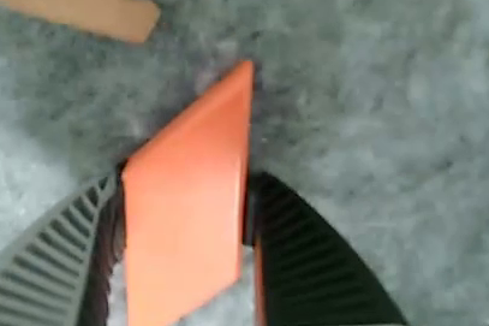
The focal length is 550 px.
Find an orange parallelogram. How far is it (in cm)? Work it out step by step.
Pixel: (184, 181)
Endpoints: (125, 198), (242, 206)
Size in pixels = √((242 − 125)² + (206 − 198)²) = 117 px
Real size ≈ 2.4 cm
Distance = focal length × real size ÷ size in pixels = 550 × 2.4 ÷ 117 = 11.3 cm
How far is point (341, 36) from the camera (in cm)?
10.7
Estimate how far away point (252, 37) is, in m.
0.11
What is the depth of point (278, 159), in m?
0.12
